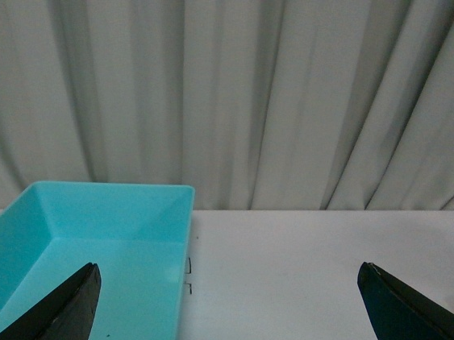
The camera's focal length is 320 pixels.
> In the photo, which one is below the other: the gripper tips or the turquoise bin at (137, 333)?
The turquoise bin at (137, 333).
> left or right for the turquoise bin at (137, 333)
Left.
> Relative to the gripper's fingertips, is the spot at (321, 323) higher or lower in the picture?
Lower.
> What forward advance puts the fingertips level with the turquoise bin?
6.6 inches.
